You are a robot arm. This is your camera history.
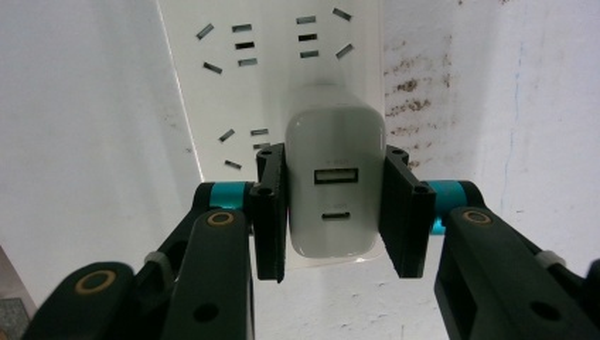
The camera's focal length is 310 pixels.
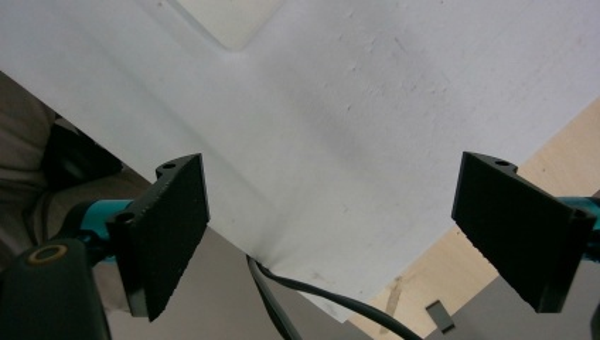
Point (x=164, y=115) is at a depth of 10.2 inches.
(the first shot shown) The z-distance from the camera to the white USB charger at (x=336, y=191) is 3.8 inches.
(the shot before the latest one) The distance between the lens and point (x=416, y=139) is 6.7 inches.
